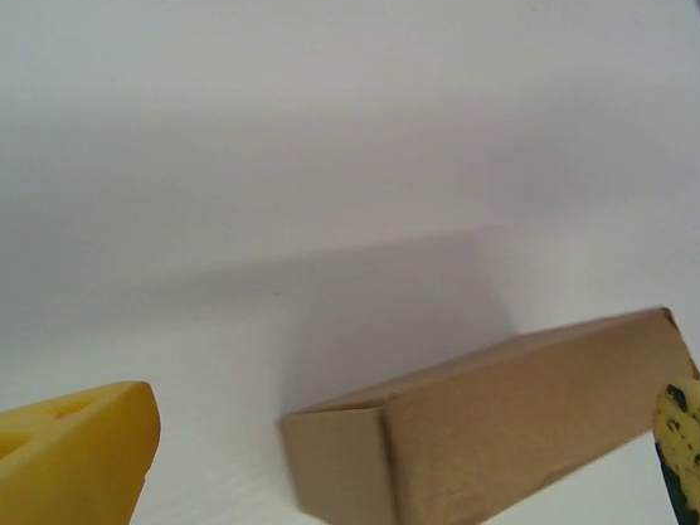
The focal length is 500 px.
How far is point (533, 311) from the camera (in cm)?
31.5
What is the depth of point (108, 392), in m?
0.086
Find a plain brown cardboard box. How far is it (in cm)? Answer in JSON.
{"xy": [451, 442], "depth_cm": 14.5}
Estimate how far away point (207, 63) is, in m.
0.258
